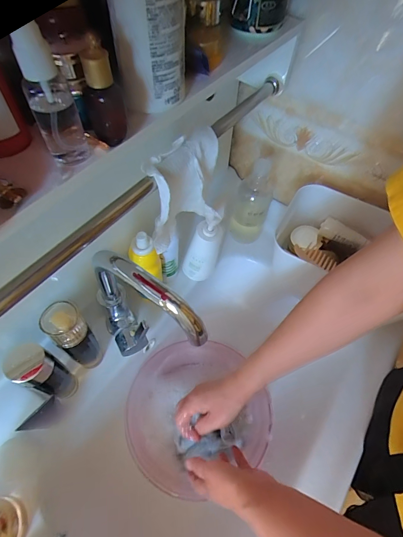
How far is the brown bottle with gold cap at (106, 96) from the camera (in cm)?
22.6
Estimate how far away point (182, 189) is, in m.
0.405
